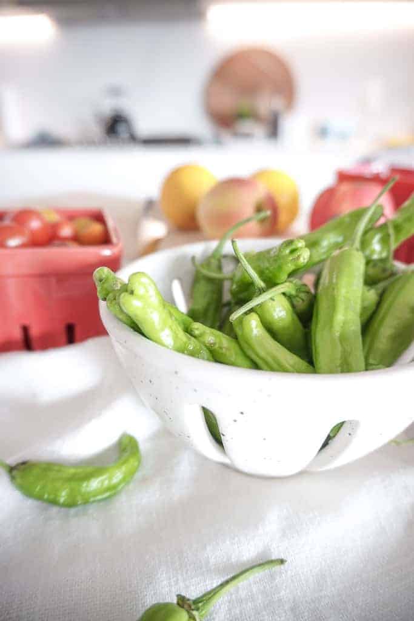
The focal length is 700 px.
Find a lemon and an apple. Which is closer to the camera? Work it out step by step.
Lemon: at (185, 194), depth ~ 64.3 cm
Apple: at (348, 201), depth ~ 54.5 cm
Depths: 54.5 < 64.3
Closer to the camera: apple
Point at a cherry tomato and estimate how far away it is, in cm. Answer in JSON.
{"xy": [34, 225], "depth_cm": 51.0}
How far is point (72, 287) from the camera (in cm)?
47.0
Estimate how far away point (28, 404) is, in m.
0.42
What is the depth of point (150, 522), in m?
0.37
